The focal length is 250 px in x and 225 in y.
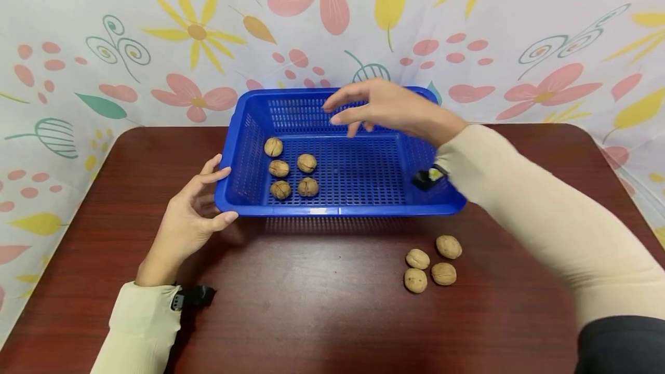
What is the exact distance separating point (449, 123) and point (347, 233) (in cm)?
24.4

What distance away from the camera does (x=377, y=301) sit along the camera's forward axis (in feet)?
1.20

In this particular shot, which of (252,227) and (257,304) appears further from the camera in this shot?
(252,227)

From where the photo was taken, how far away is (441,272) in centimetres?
35.8

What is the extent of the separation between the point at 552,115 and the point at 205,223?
2.189ft

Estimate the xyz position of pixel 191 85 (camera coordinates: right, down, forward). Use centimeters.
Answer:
(-22.9, -19.6, 42.8)

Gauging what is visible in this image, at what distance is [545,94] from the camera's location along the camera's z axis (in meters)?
0.44

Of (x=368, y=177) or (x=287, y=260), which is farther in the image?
(x=368, y=177)

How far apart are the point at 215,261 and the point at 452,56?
1.691 feet

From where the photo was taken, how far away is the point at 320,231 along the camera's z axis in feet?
1.41

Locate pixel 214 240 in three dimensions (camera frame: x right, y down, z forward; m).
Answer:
(-0.188, 0.102, 0.426)

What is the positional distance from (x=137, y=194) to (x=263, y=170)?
256 mm

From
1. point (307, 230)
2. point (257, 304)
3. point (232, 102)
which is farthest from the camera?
point (232, 102)

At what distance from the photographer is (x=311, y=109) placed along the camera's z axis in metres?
0.48

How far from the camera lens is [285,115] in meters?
0.49

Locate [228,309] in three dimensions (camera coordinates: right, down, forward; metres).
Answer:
(-0.143, 0.204, 0.372)

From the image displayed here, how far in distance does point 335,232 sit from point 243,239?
0.16 meters

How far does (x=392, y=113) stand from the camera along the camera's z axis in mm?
290

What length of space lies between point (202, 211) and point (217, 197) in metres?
0.06

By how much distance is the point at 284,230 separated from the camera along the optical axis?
427mm

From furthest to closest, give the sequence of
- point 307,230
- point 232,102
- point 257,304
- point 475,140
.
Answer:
point 232,102 > point 307,230 > point 257,304 > point 475,140

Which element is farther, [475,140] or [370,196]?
[370,196]

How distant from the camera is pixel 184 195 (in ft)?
1.07
